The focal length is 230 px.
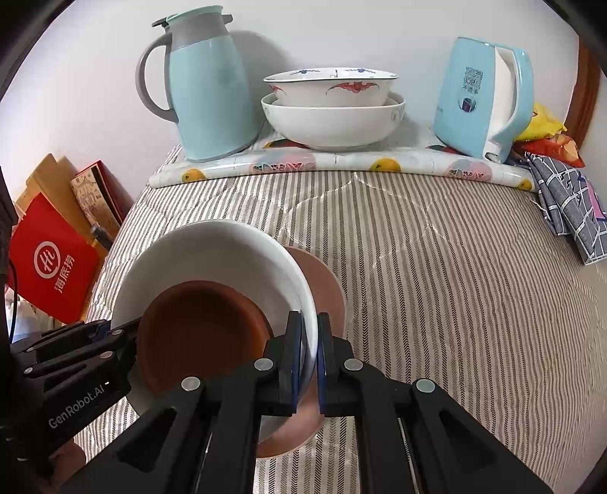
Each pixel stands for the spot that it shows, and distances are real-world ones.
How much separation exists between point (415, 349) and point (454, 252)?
0.106 m

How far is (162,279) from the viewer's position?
0.434 ft

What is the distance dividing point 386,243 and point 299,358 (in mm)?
156

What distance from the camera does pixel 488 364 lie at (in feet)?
0.448

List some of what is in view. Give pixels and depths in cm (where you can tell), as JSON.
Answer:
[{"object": "blue kettle", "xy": [482, 98]}, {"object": "pinkish-brown plate", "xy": [326, 281], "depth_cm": 14.4}, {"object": "pale blue thermos jug", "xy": [209, 95], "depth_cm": 23.0}, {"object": "grey checked cloth", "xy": [569, 205]}, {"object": "small brown bowl", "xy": [201, 330], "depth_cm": 11.4}, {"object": "white bowl", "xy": [213, 247], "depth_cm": 13.8}]

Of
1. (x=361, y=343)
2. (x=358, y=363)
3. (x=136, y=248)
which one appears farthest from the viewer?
(x=136, y=248)

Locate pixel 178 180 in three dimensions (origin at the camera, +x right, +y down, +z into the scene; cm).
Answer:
(-18.2, -11.0, 27.9)

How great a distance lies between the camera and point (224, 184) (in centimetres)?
27.7

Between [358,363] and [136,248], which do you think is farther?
[136,248]

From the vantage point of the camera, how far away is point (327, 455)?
0.388 ft

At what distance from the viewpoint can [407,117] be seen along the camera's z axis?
0.362 meters

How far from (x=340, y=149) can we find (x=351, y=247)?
133 mm

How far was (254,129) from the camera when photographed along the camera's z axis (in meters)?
0.321

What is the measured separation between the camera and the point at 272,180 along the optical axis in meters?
0.269

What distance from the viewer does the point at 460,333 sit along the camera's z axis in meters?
0.156

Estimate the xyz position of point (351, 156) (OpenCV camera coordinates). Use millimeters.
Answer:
(51, -120, 253)

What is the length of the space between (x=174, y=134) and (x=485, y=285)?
0.577 metres
